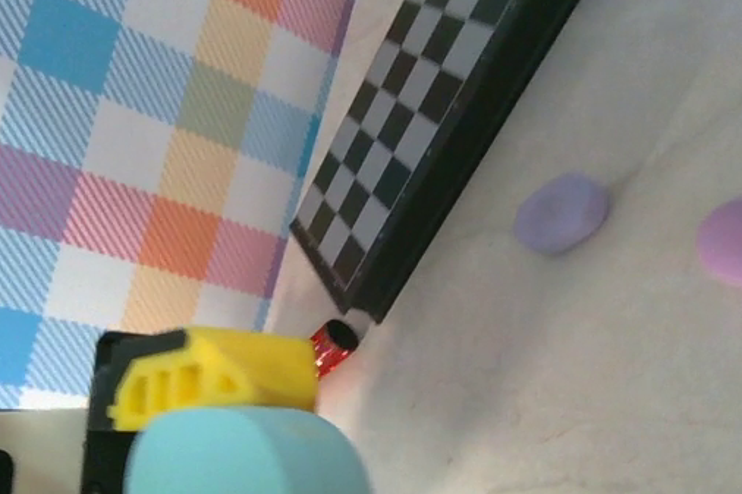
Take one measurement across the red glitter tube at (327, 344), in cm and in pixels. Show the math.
Physical span ≈ 3.6 cm
Endpoints: (316, 333), (343, 360)
Span in pixels = √((343 − 316)² + (360 − 333)²) = 38 px
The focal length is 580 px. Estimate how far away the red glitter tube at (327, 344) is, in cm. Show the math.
Depth = focal length × physical span / span in pixels = 580 × 3.6 / 38 = 54.9 cm
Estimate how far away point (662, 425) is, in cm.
30.6
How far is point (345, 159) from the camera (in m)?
0.576
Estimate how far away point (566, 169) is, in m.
0.396
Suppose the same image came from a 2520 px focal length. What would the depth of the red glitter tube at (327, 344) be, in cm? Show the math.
Depth = focal length × physical span / span in pixels = 2520 × 3.6 / 38 = 238.7 cm
